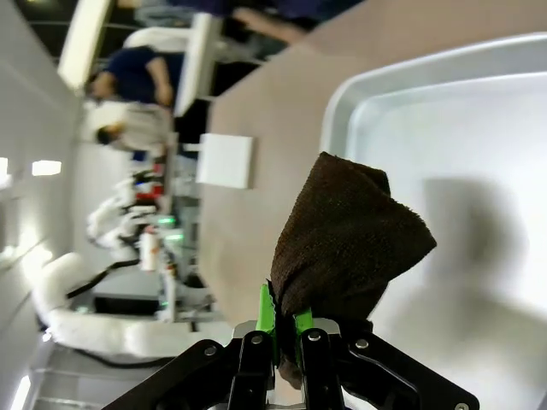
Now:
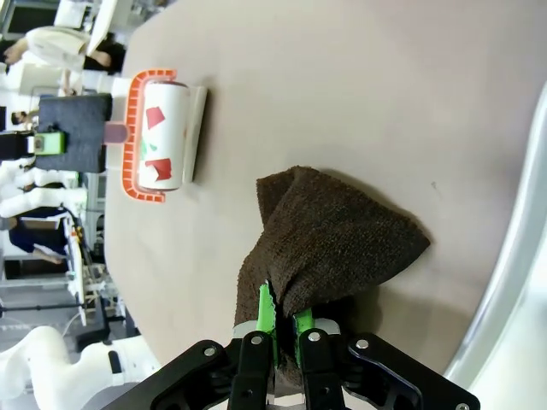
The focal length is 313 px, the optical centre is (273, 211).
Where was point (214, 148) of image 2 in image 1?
[260, 167]
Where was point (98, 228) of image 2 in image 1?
[192, 262]
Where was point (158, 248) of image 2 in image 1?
[234, 235]
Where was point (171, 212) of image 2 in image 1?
[241, 209]
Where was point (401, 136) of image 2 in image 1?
[315, 142]
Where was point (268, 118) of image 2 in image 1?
[280, 147]
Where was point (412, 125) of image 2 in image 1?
[318, 137]
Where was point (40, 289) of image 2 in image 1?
hidden
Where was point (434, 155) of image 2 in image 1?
[323, 146]
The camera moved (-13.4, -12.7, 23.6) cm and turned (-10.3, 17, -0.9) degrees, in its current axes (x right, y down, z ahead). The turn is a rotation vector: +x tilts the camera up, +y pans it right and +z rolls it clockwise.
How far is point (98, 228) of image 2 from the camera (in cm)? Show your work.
Same point in image 1: (192, 262)
Lens distortion: too large to triangulate
Depth by eye ≈ 183.6 cm
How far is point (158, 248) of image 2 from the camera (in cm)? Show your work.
Same point in image 1: (234, 235)
Lens distortion: too large to triangulate
Depth by eye ≈ 42.9 cm
